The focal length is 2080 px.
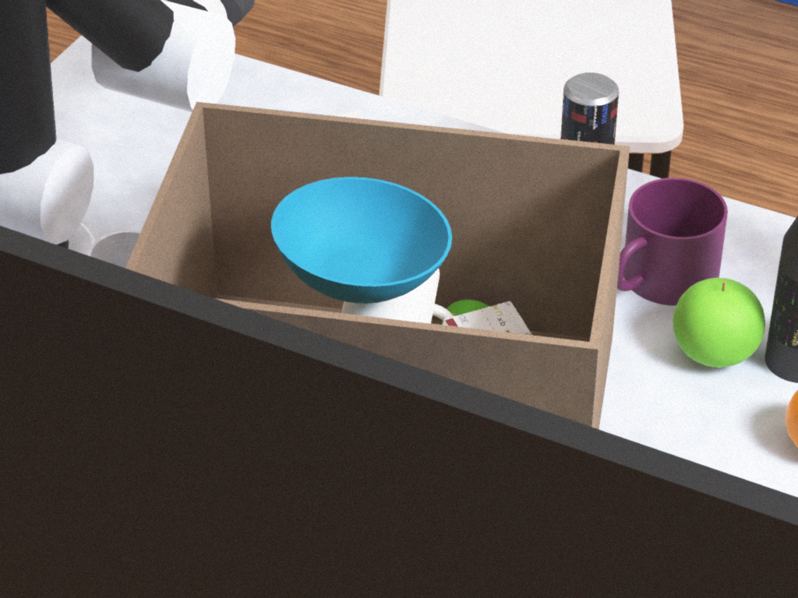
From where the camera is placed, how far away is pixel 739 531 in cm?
113.8

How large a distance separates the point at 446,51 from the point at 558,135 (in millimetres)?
262

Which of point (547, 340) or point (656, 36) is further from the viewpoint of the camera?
point (656, 36)

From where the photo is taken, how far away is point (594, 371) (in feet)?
5.220

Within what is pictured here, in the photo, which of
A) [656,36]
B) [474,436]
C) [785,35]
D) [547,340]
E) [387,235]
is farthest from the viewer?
[785,35]

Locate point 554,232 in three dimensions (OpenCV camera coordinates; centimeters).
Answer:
(13.7, -5.9, 183.5)

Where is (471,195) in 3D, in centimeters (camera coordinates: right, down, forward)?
(6.4, -9.1, 182.4)

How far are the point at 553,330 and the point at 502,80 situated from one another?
1.193 m

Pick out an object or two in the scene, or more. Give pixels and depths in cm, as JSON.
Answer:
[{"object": "mug", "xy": [669, 257], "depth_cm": 190.9}]

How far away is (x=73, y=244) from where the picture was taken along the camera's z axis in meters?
1.961

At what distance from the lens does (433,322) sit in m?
1.925

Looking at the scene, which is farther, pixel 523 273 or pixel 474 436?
pixel 523 273

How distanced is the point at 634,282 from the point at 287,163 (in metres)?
0.349

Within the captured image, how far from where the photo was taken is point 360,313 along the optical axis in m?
1.749

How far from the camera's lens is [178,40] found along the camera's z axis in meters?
1.878

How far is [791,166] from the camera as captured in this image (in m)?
3.648

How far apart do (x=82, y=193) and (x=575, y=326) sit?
0.470 meters

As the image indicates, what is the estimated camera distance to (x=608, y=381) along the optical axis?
1.869 m
